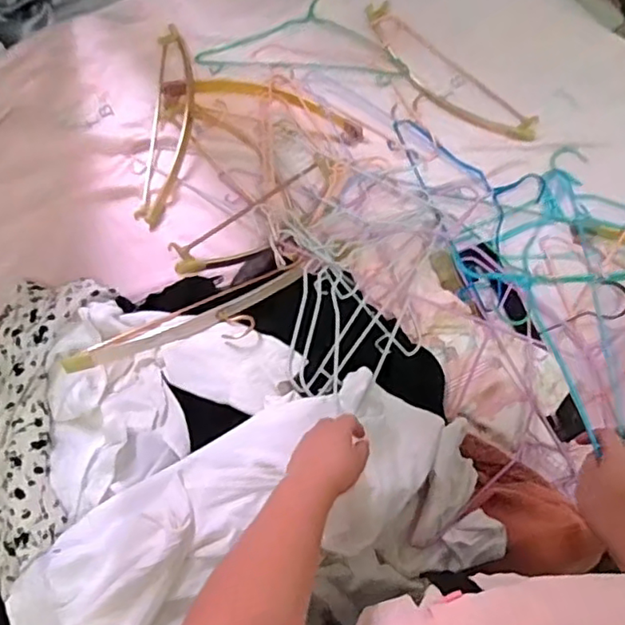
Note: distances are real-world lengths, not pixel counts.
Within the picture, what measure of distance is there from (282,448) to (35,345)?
0.41 meters

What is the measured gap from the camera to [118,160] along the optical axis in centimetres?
107.0

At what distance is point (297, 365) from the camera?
2.450ft

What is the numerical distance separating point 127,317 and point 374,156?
48.6 cm

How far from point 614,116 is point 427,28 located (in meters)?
0.35

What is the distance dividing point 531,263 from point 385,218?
23.9 centimetres

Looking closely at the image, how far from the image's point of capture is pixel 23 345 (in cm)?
82.8

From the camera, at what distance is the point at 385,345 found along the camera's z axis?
82.8cm

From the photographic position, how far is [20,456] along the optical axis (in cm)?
75.3

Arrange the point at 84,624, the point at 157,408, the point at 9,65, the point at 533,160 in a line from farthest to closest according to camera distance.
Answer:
the point at 9,65 > the point at 533,160 > the point at 157,408 > the point at 84,624

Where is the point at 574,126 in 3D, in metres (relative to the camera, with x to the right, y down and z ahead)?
(0.427, -0.294, 0.997)

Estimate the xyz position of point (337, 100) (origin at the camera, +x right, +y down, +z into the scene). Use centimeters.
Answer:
(4.5, -35.3, 106.6)

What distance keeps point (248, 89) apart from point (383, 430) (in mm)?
667

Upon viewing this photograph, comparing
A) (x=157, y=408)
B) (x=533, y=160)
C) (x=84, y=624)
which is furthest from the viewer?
(x=533, y=160)

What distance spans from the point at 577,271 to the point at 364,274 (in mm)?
333

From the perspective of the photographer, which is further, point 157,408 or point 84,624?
point 157,408

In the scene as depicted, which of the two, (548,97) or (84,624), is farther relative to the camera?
(548,97)

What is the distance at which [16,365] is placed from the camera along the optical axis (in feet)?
2.68

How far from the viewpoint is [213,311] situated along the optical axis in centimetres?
81.0

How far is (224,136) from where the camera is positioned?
1073mm

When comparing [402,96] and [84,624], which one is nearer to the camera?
[84,624]

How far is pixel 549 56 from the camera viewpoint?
3.342 ft

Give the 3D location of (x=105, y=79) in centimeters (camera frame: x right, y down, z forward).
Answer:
(-36.3, -40.3, 112.7)
